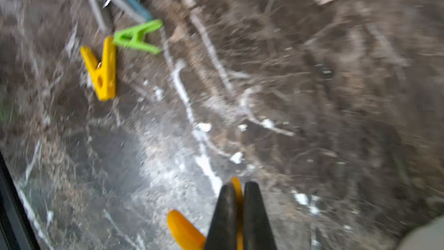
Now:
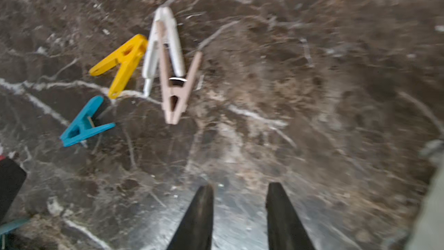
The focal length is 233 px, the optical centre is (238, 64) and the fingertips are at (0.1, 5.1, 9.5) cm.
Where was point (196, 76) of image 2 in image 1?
out of view
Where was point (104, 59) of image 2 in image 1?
out of view
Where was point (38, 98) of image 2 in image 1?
out of view
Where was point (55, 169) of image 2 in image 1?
out of view
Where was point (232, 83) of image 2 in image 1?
[381, 7]
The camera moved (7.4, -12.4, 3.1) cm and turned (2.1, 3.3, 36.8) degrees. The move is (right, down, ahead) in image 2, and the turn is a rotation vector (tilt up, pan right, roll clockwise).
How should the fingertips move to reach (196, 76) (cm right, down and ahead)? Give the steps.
Match in image 1: out of view, so can't triangulate
Depth ~ 20.3 cm
Right of the camera = (x - centre x) * depth / focal length = (196 - 238) * 20.3 / 233 = -3.7 cm
Down from the camera = (y - centre y) * depth / focal length = (76 - 64) * 20.3 / 233 = 1.0 cm
Offset = (right, down, depth) - fingertips = (-3.7, 1.0, 20.3) - (0.1, 5.1, 9.5) = (-3.8, -4.1, 10.8) cm
Between the fingers? no
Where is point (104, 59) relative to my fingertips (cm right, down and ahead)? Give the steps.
Match in image 1: out of view, so can't triangulate
Depth ~ 20.3 cm
Right of the camera = (x - centre x) * depth / focal length = (104 - 238) * 20.3 / 233 = -11.7 cm
Down from the camera = (y - centre y) * depth / focal length = (59 - 64) * 20.3 / 233 = -0.4 cm
Offset = (right, down, depth) - fingertips = (-11.7, -0.4, 20.3) - (0.1, 5.1, 9.5) = (-11.8, -5.5, 10.8) cm
Between the fingers? no
